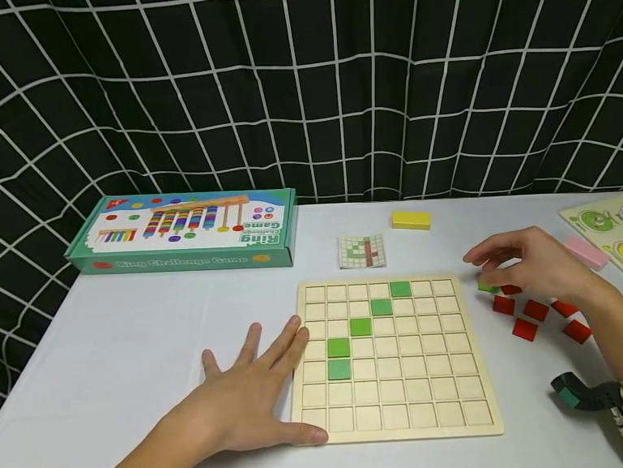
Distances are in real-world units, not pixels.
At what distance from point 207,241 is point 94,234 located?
0.171 metres

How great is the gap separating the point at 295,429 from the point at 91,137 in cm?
53.3

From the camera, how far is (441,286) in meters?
0.511

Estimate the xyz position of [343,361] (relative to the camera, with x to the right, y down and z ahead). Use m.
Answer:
(0.038, 0.168, 0.456)

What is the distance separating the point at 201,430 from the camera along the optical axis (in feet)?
1.073

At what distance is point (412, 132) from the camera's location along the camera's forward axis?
0.552m

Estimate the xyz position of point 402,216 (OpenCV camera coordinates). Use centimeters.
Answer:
(14.9, -3.1, 61.6)

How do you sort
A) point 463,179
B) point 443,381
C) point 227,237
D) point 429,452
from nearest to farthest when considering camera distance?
point 429,452
point 443,381
point 227,237
point 463,179

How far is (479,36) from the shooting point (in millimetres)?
445

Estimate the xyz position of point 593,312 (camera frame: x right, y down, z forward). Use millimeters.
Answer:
(276, 85, 353)

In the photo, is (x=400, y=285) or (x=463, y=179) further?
(x=463, y=179)

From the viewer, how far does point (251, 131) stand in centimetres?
57.0

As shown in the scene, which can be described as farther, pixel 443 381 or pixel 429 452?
pixel 443 381

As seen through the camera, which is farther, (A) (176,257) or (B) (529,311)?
(A) (176,257)

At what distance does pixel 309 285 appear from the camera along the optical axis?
54.2 cm

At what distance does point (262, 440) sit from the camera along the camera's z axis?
0.361m

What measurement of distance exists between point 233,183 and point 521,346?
496mm

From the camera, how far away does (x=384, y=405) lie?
1.355ft

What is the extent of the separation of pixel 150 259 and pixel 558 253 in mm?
526

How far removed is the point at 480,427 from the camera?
385mm

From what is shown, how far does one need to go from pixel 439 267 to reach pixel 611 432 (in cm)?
26.9

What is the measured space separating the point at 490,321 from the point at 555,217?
0.798 ft

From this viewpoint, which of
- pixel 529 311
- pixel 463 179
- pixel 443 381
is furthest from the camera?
pixel 463 179
